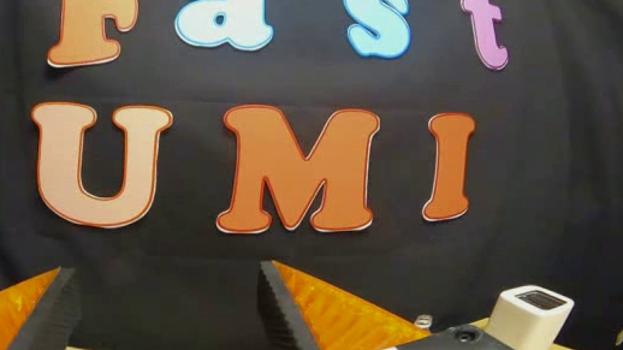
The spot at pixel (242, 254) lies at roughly 800 mm from the camera.
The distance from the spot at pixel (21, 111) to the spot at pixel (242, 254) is 621 mm.
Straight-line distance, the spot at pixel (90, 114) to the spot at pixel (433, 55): 852 mm.
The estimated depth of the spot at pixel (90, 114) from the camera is 703 mm.
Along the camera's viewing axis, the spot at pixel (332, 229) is 850 mm out.
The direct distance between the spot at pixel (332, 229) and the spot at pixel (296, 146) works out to 222 mm.
